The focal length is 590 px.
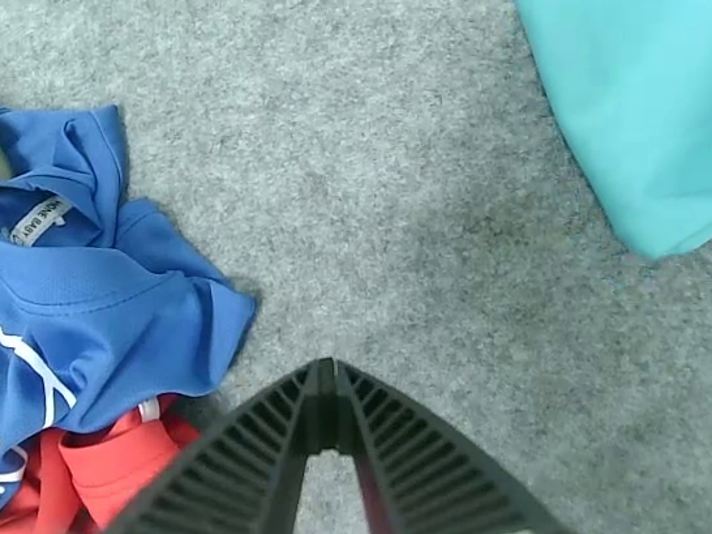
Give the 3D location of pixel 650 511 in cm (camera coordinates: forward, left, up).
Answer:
(22.4, -11.3, -9.4)

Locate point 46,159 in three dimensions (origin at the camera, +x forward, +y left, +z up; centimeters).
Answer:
(29.8, 15.4, 5.3)

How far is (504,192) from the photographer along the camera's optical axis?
0.264 m

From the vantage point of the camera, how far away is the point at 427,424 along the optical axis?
10.6 cm

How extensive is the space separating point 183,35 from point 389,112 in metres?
0.120

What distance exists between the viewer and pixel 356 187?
0.907 ft

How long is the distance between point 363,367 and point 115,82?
0.653 feet

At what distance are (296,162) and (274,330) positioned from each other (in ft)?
0.268

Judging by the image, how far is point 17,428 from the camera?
0.218 m

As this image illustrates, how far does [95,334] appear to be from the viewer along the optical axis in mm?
218

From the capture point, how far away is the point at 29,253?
21.6cm

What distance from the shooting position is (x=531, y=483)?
23.5 centimetres

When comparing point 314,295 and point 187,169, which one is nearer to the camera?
point 314,295

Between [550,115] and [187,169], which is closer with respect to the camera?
[550,115]

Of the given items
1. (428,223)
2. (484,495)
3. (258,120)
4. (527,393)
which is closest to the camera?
(484,495)

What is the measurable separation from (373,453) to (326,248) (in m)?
0.179

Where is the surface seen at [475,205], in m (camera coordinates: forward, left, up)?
(0.265, -0.054, 0.028)

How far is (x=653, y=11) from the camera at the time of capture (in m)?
0.241

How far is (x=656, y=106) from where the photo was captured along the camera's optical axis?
23.5cm

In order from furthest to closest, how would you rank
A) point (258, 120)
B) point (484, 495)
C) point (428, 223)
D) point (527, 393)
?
point (258, 120), point (428, 223), point (527, 393), point (484, 495)

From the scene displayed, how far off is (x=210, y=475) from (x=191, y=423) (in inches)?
7.06

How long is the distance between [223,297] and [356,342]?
0.062 metres

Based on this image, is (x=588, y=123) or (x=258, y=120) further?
(x=258, y=120)
